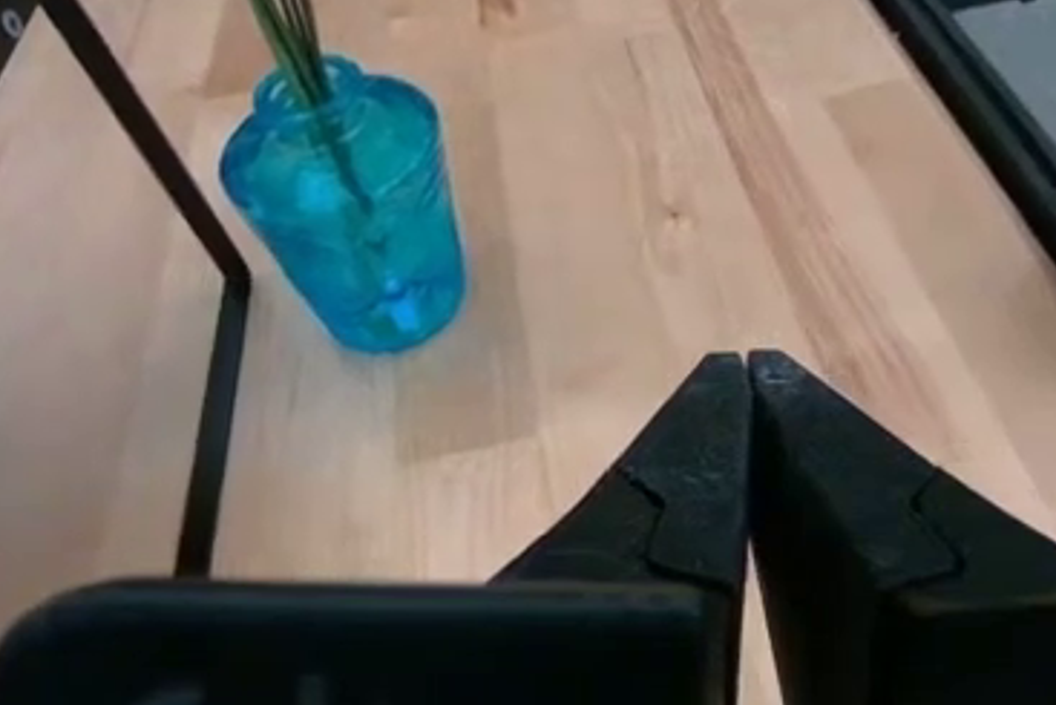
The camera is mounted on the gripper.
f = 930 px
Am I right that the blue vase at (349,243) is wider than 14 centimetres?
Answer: No
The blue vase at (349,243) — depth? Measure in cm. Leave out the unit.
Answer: 29.5
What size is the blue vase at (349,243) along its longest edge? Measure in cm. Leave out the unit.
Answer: 10.7
